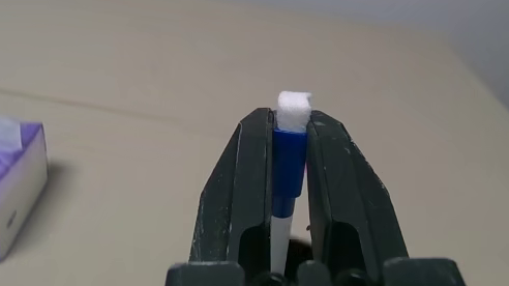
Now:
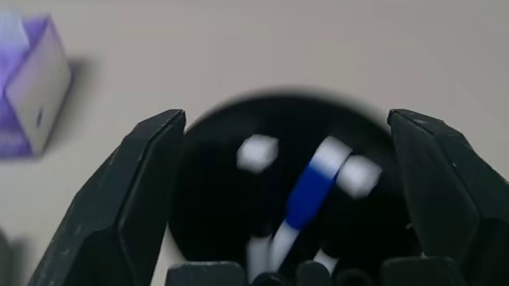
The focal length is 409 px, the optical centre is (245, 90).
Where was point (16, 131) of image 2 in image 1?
out of view
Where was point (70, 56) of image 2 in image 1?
[50, 162]
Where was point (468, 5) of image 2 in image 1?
[412, 157]
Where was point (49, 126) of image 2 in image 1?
[17, 229]
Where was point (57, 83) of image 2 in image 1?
[34, 187]
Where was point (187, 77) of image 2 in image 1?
[159, 195]
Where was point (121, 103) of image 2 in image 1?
[92, 213]
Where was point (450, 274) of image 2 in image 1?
on the gripper
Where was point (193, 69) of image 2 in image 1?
[165, 188]
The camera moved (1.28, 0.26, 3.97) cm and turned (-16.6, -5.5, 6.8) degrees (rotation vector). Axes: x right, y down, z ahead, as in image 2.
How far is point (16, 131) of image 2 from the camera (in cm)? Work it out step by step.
Match in image 1: out of view, so can't triangulate
Estimated depth ≈ 26.8 cm
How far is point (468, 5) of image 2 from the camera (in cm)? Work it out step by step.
Match in image 1: (412, 157)
Lens distortion: small
Without the rotation = (412, 157) rotated by (16.6, 5.5, -6.8) degrees = (460, 14)
Parallax in y = 14 - 5 = 9 px, too small to triangulate
Estimated depth ≈ 41.5 cm
